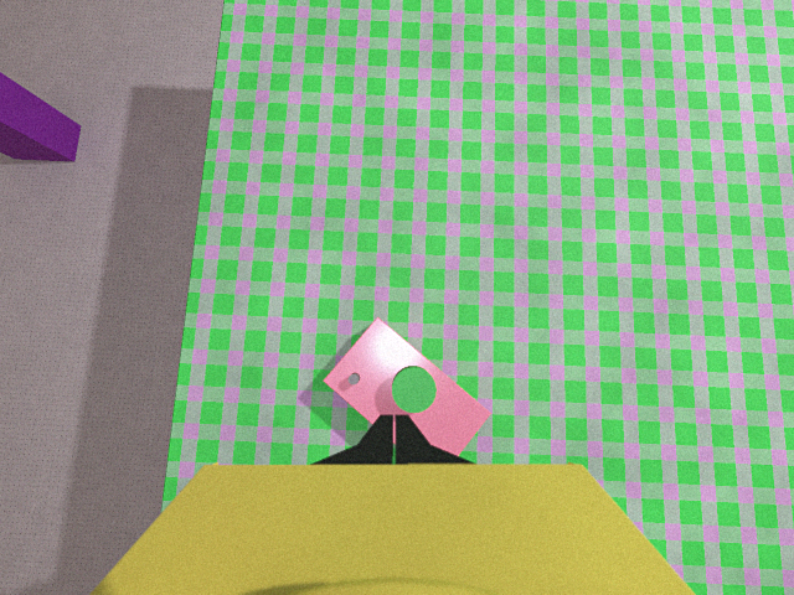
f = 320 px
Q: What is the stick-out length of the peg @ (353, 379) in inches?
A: 0.3
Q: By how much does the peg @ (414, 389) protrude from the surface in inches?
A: 0.4
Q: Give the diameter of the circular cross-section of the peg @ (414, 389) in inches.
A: 1.0
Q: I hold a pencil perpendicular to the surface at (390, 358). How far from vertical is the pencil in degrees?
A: 0
